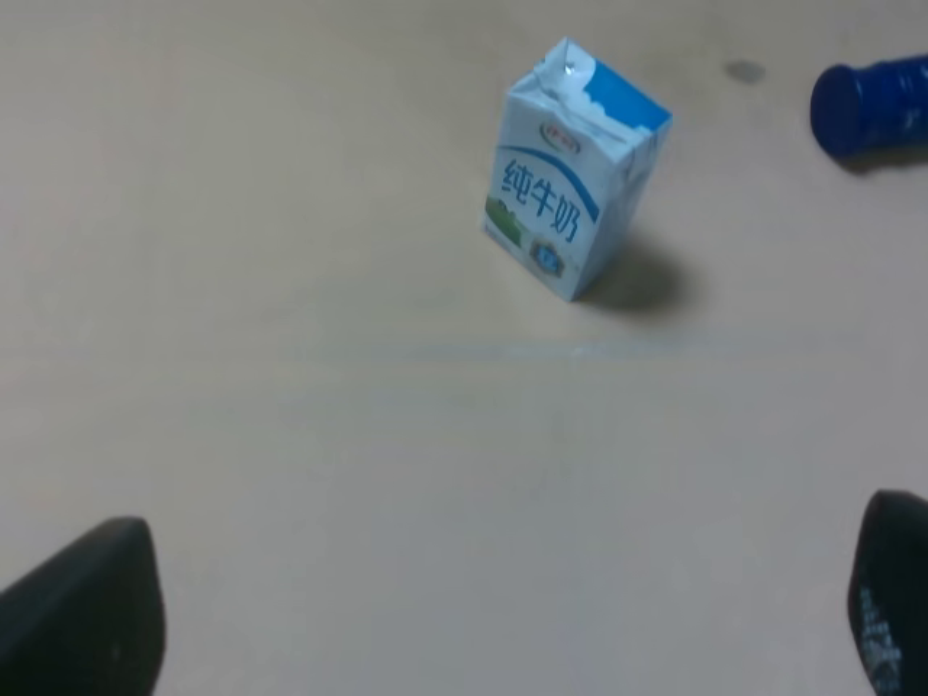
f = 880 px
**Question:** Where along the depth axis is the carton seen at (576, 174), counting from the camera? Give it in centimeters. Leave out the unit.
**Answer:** 38.5

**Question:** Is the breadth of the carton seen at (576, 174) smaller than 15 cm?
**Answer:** yes

